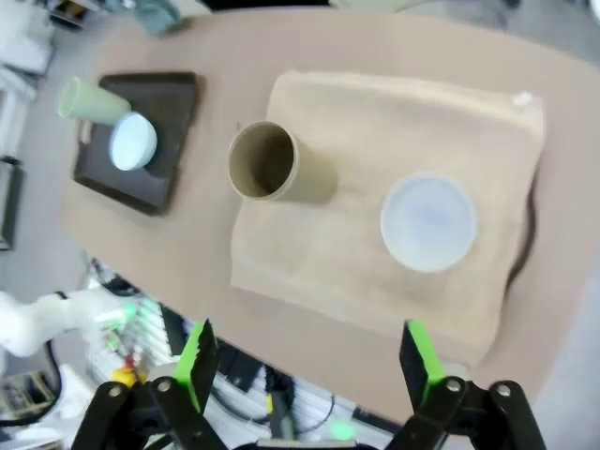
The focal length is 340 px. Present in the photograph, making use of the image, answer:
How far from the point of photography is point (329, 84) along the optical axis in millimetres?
473

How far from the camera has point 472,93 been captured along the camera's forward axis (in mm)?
406

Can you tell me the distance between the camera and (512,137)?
0.375m

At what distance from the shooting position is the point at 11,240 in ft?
9.353

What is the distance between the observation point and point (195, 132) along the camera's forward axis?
1.951 feet

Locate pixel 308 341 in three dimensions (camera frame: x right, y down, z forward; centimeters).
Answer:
(1.1, 16.9, 50.3)

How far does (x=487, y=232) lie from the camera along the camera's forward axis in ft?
1.307

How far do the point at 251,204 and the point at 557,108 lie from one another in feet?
1.568

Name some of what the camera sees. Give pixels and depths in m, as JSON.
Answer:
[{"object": "brown tumbler", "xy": [273, 165], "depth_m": 0.427}]

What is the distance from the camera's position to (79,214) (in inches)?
29.71

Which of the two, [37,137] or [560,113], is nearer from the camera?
[560,113]

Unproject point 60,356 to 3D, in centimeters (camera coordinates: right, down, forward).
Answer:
(-212.8, 110.8, 232.5)

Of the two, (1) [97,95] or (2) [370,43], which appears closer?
(2) [370,43]

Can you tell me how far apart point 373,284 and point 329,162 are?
180 mm

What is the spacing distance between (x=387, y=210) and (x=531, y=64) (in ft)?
1.026

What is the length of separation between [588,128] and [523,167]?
0.131 meters

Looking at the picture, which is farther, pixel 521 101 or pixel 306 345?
pixel 306 345

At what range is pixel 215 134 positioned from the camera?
57.6 centimetres
